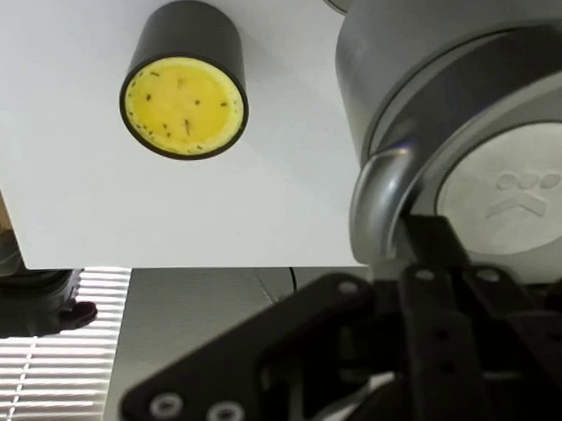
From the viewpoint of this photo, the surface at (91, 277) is 1197 mm away.
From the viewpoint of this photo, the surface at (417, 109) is 166 mm away.
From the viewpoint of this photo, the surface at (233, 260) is 662 mm away.
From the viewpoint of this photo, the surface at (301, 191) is 590 mm away.
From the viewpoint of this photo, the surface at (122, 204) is 589 mm away.
